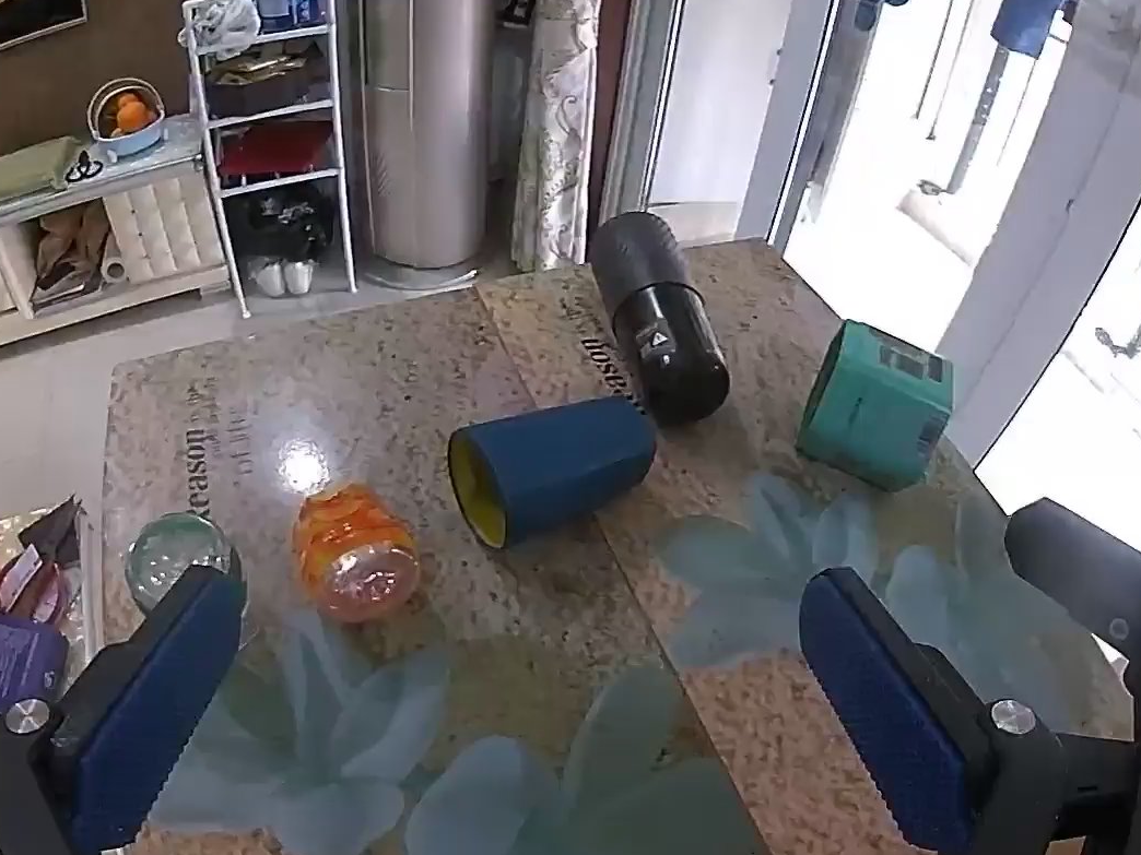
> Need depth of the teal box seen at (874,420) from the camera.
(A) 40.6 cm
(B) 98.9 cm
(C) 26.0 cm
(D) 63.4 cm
A
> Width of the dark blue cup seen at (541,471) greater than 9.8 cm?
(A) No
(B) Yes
A
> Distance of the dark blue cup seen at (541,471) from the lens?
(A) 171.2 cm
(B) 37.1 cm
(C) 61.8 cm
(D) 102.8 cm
B
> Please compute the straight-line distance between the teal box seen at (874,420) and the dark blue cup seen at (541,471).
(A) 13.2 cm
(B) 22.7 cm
B
